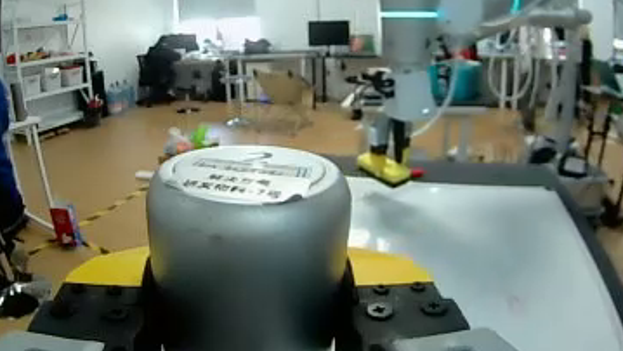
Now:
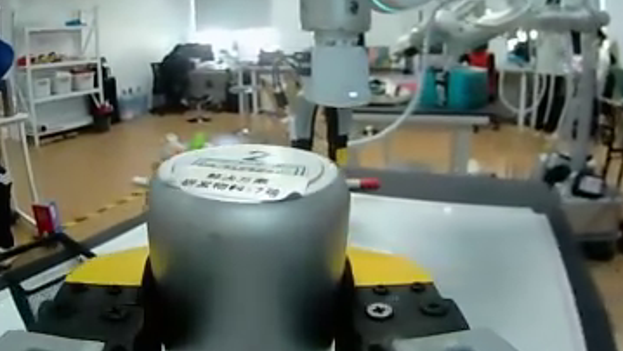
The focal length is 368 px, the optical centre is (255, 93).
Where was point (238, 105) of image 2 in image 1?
[225, 94]
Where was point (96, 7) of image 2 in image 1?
[82, 1]
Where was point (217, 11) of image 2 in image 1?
[200, 1]
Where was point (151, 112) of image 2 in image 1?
[139, 104]
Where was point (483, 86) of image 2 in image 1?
[480, 78]
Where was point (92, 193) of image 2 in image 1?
[98, 191]
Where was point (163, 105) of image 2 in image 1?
[150, 96]
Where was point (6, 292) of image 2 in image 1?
hidden
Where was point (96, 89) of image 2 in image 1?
[85, 84]
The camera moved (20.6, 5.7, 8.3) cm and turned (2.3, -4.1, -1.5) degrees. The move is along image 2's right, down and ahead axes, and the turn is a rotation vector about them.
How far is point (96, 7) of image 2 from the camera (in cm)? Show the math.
In image 1: (82, 1)
Lens distortion: too large to triangulate
Depth by eye ~ 474.8 cm
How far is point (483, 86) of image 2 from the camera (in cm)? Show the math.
In image 1: (480, 78)
Lens distortion: too large to triangulate
Depth by eye ~ 143.0 cm
